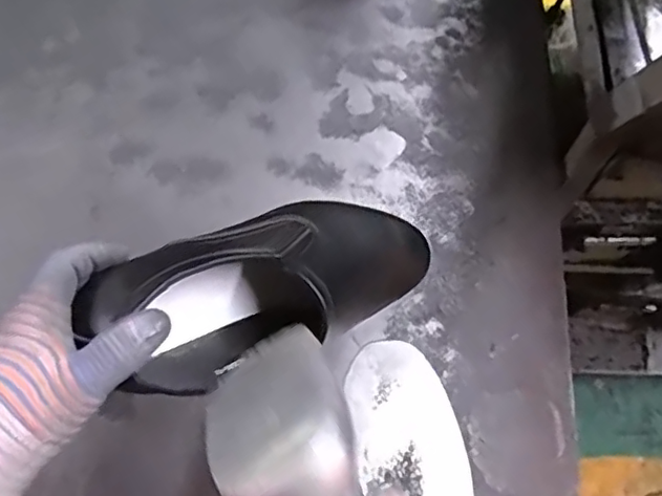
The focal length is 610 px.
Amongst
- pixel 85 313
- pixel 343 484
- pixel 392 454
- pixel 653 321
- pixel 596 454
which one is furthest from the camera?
pixel 596 454

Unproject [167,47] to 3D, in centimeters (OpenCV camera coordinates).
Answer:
(-19.5, -23.9, 73.1)

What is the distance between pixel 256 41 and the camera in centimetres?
73.5

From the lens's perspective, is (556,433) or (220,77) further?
(220,77)

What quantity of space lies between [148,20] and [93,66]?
0.289ft

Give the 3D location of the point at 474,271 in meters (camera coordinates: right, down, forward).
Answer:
(0.147, 0.024, 0.627)

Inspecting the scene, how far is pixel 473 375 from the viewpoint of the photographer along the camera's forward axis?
1.936 feet

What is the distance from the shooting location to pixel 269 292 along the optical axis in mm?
463

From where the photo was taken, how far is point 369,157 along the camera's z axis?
677mm

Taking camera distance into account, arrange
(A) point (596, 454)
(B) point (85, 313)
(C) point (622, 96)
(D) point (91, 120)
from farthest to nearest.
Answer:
(A) point (596, 454), (D) point (91, 120), (C) point (622, 96), (B) point (85, 313)

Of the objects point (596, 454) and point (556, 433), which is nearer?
point (556, 433)

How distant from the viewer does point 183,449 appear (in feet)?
1.87

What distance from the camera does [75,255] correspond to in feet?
1.17

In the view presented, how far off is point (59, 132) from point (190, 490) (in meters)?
0.41

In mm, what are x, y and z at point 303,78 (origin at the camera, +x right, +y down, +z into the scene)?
(-32, -199, 716)

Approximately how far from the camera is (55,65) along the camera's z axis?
2.331 ft

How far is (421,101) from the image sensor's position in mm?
710

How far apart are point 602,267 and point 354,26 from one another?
0.54 metres

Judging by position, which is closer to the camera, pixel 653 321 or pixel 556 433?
pixel 556 433

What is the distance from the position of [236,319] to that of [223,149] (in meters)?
0.28

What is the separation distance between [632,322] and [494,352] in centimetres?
68.3

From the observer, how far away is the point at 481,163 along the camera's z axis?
67.6 cm

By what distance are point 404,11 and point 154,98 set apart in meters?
0.32
